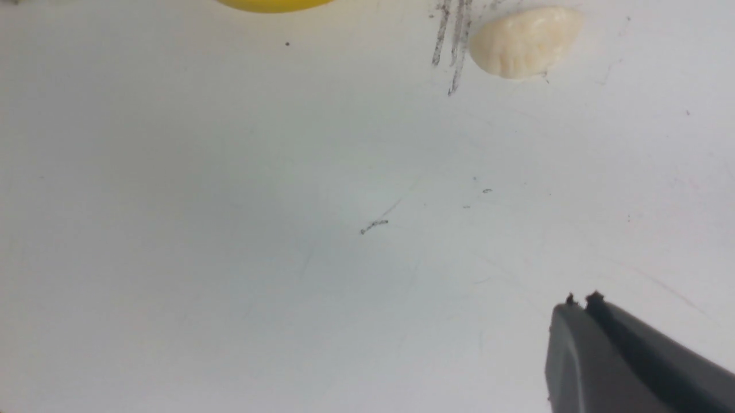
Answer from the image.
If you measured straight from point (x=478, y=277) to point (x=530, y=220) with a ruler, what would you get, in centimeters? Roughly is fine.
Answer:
4 cm.
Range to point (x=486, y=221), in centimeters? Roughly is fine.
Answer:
25 cm.
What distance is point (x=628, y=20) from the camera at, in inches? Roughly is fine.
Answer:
10 in.
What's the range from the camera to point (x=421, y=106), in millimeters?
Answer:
278 mm.
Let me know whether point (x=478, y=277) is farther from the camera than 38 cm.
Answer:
No.
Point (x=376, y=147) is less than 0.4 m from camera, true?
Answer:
Yes.
